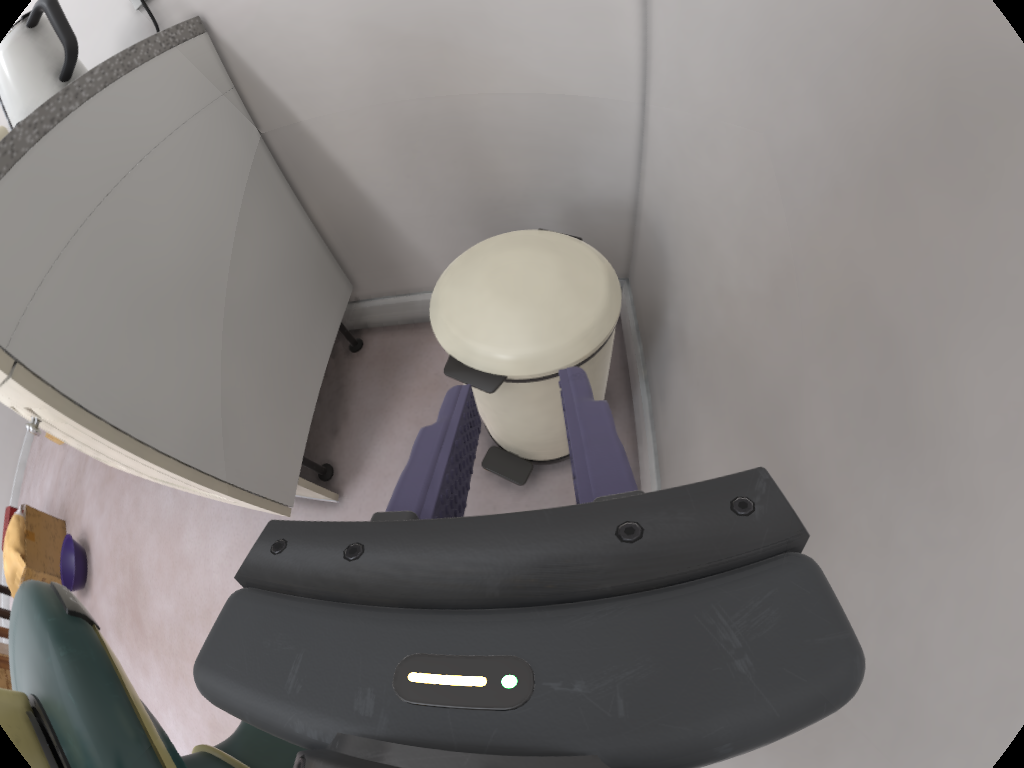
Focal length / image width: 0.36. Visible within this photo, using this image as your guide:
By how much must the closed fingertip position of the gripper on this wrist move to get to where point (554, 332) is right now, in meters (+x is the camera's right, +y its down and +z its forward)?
(0.044, -0.062, 0.249)

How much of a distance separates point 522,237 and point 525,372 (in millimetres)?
205

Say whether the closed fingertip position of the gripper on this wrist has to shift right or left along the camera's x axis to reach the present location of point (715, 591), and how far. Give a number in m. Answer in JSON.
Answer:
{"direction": "right", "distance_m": 0.026}

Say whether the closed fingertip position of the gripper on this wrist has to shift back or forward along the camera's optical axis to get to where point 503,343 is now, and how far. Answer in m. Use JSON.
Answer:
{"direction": "forward", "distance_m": 0.253}

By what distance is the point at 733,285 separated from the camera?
0.922ft

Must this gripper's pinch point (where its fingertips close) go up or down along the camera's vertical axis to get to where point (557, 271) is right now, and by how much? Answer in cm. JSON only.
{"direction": "up", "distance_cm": 14.1}

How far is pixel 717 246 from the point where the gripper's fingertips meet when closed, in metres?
0.283

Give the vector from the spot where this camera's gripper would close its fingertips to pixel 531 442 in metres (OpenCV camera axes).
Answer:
(0.029, 0.091, 0.454)

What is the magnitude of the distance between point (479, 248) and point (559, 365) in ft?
0.691

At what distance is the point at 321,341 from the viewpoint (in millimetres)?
705

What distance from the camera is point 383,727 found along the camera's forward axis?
31mm

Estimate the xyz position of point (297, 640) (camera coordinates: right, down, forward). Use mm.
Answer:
(-35, 41, 43)

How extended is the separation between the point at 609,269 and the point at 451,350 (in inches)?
8.87

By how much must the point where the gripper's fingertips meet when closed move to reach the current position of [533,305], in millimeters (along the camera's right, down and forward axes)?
(22, -94, 259)

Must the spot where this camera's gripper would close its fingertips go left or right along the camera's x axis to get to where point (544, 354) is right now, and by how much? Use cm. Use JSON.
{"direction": "right", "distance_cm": 3.2}

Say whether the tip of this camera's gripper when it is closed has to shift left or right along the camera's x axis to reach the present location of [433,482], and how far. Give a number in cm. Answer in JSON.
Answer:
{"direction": "left", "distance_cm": 2.4}

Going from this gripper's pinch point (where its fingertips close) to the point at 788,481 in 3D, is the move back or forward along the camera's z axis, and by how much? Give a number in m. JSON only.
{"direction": "forward", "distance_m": 0.048}

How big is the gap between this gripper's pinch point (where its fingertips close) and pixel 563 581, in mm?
106

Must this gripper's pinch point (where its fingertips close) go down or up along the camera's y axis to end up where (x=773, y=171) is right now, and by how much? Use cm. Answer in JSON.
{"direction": "up", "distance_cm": 15.2}

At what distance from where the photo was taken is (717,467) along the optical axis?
0.334 metres
